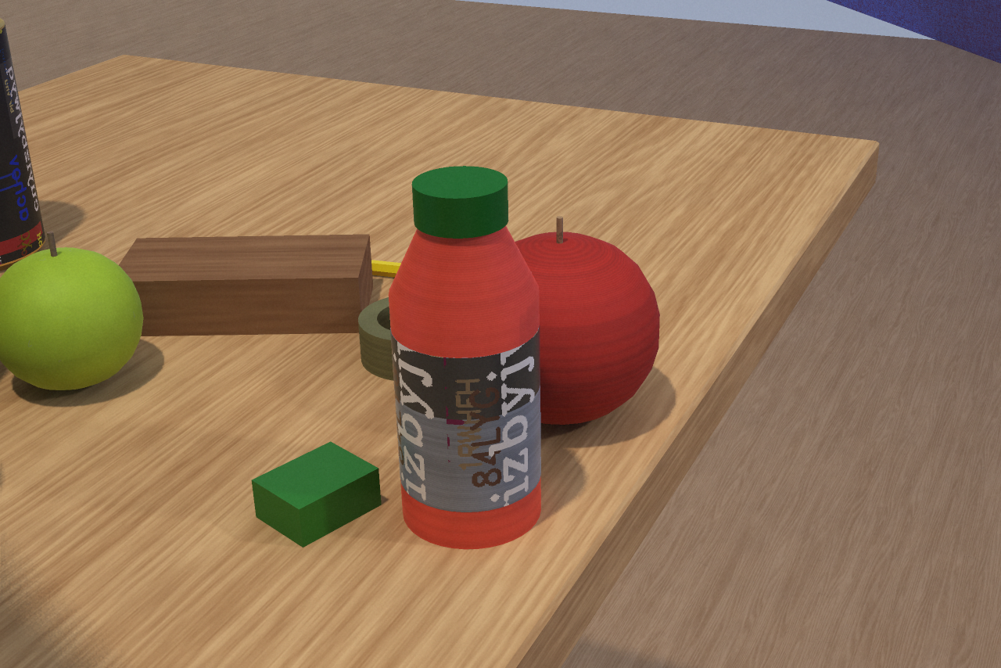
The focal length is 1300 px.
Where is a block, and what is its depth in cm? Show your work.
Location: (317, 493)
Edge pixels: (263, 520), (373, 465)
Size in pixels = √((373 − 263)² + (520 − 465)²) = 123 px
Real size ≈ 4.3 cm
Depth = focal length × real size ÷ size in pixels = 1300 × 4.3 ÷ 123 = 45.4 cm
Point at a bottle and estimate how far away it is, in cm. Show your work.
Location: (466, 366)
Edge pixels: (462, 166), (467, 548)
Size in pixels = √((467 − 462)² + (548 − 166)²) = 382 px
Real size ≈ 12.8 cm
Depth = focal length × real size ÷ size in pixels = 1300 × 12.8 ÷ 382 = 43.6 cm
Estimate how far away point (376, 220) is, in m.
0.715
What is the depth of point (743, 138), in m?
0.830
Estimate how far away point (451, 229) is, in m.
0.399
